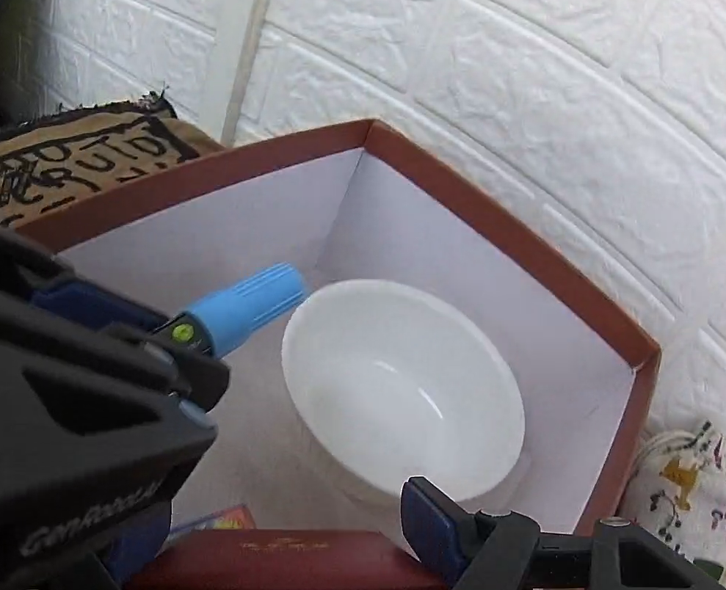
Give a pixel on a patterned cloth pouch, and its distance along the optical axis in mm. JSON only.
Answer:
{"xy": [692, 504], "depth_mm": 225}

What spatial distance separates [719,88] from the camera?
205mm

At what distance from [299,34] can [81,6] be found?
0.298 metres

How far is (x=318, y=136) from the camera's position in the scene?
248 millimetres

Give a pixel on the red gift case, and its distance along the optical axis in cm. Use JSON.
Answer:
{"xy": [274, 574], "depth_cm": 9.5}

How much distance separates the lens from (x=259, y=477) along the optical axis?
227mm

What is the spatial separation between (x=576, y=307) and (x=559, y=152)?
3.28 inches

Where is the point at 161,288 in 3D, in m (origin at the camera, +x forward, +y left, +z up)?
(0.222, 0.084, 0.004)

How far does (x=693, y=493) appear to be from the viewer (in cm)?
22.7

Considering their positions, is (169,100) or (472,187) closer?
(472,187)

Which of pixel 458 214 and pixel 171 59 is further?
pixel 171 59

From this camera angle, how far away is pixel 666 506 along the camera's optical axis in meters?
0.232

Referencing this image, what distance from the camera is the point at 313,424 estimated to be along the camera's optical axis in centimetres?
20.3

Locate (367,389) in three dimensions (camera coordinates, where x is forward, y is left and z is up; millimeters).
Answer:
(276, -3, -47)

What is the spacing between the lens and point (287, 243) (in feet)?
0.945

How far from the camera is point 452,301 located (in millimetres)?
284

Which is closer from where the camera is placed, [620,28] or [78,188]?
[620,28]

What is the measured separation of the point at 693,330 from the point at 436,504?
0.714 feet

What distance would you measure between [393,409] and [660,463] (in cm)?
14.8
